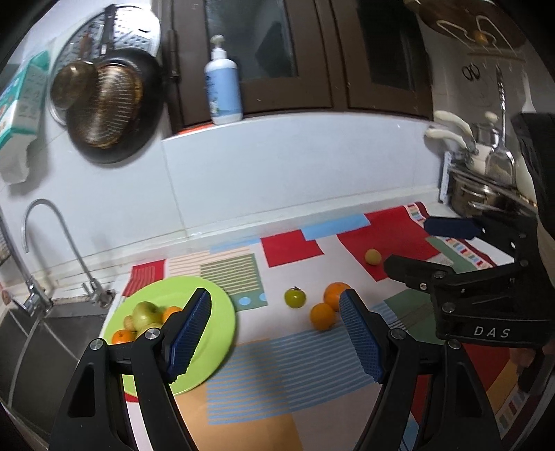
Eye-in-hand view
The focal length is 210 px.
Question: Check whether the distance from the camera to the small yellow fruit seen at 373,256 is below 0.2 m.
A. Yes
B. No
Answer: B

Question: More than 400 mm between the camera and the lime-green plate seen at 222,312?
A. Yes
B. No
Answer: B

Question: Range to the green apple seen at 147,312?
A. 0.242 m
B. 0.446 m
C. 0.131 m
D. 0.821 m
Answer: A

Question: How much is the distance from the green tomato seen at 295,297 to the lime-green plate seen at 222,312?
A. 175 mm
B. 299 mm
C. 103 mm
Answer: C

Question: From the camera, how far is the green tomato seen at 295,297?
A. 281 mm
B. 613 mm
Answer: A

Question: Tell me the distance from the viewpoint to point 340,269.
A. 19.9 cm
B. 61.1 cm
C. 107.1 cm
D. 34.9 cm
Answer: D

